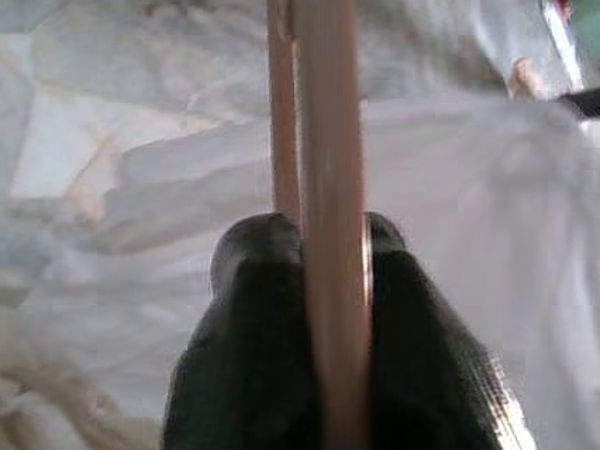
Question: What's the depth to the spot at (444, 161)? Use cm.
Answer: 27.8 cm

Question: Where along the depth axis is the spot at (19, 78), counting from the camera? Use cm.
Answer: 81.9 cm

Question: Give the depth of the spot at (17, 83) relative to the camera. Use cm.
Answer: 81.7 cm

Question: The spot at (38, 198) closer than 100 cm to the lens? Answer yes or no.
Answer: Yes

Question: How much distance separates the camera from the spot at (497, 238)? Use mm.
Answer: 281 mm

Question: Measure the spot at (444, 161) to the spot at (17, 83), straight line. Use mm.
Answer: 740 mm

